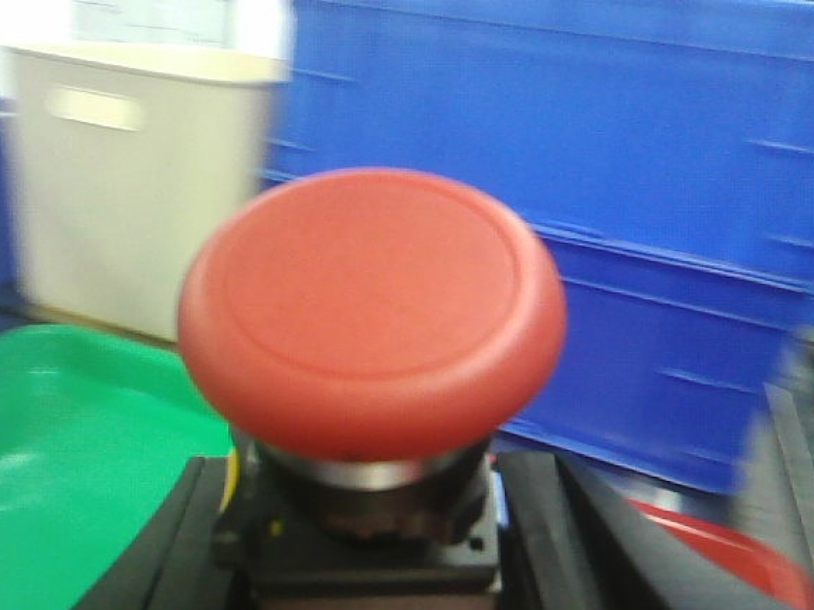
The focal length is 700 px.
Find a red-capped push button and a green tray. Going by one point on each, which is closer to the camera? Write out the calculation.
Red-capped push button: pixel (373, 312), depth ≈ 7.8 cm
Green tray: pixel (64, 429), depth ≈ 48.6 cm
Compare the depths: 7.8 < 48.6
Closer to the camera: red-capped push button
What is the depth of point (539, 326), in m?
0.077
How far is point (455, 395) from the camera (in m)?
0.071
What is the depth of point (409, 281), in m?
0.081
